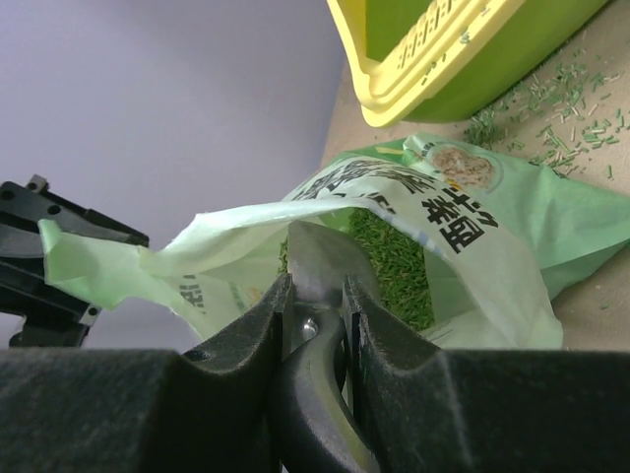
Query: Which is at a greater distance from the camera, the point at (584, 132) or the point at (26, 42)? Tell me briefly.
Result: Looks like the point at (26, 42).
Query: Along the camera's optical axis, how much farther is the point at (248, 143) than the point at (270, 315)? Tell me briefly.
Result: Just about 25.6 inches.
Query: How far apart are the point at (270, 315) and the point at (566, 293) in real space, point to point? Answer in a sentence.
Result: My estimate is 8.2 inches.
